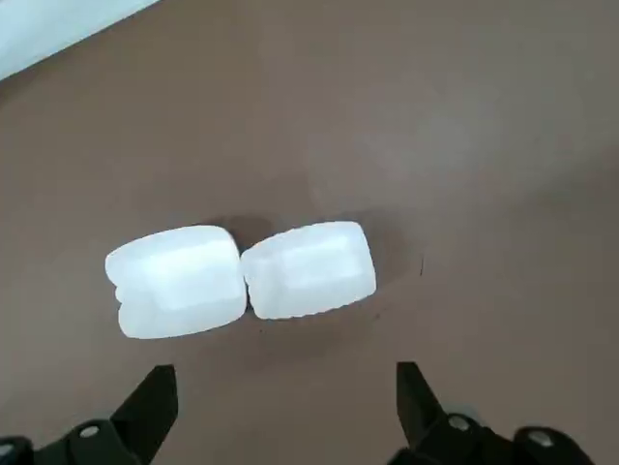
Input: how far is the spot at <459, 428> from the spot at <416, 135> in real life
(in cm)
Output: 34.6 centimeters.
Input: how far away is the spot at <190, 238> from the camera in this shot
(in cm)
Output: 39.8 centimeters.
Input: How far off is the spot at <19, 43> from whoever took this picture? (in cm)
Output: 44.0 centimeters.
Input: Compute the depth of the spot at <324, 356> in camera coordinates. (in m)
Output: 0.426 meters.
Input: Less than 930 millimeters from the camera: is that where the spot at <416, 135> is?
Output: Yes.
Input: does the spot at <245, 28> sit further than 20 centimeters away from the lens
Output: Yes.
